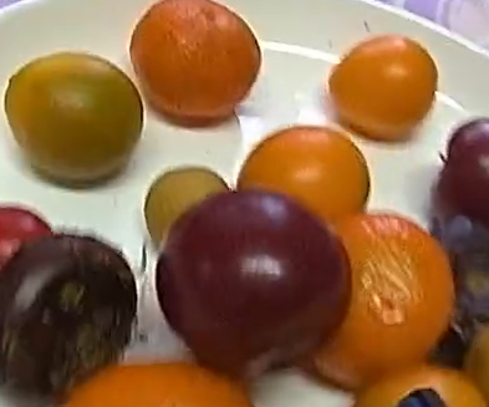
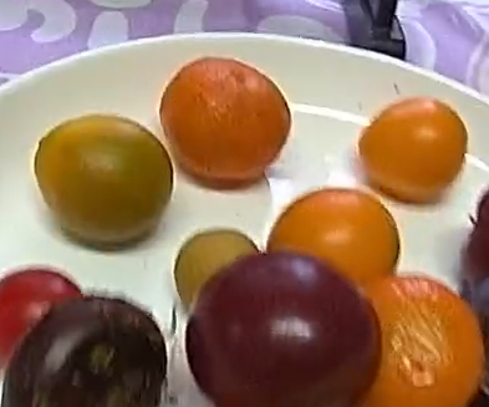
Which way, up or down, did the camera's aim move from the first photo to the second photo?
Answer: Up.
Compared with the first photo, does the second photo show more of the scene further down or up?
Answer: Up.
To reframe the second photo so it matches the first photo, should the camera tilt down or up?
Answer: Down.
